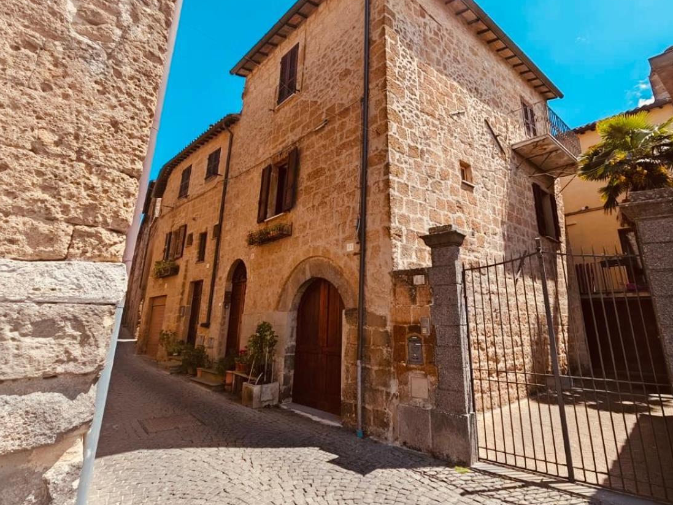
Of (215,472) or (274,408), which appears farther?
(274,408)

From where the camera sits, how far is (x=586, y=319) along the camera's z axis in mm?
10196

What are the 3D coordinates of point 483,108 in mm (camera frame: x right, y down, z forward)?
(3563, -3490, 8471)

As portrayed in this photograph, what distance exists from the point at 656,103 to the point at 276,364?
13601 mm

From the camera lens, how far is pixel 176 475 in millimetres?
4330

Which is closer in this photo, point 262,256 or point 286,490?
point 286,490

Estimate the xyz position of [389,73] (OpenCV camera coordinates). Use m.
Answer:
(1.00, -3.28, 6.45)

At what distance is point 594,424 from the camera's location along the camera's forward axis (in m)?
6.05

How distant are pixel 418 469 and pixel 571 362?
6649 millimetres

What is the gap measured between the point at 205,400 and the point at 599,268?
35.0 feet

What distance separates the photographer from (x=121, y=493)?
3976mm

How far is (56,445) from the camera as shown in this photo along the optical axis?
1464 millimetres

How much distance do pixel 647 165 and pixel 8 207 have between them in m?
9.51

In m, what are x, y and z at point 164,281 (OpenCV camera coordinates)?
(-6.19, 0.92, 14.36)

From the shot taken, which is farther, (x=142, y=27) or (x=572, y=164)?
(x=572, y=164)

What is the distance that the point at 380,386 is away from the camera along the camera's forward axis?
571 centimetres

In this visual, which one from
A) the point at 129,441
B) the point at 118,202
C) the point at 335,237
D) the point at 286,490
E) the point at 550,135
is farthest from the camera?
the point at 550,135

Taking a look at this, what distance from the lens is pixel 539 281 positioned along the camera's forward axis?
864 centimetres

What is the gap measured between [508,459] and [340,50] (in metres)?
7.76

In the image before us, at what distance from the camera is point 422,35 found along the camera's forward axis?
7367mm

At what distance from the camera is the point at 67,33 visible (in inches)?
63.3

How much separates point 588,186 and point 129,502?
543 inches

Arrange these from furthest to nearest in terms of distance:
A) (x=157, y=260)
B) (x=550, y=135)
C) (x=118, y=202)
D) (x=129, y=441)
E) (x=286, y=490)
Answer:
(x=157, y=260) > (x=550, y=135) > (x=129, y=441) > (x=286, y=490) > (x=118, y=202)
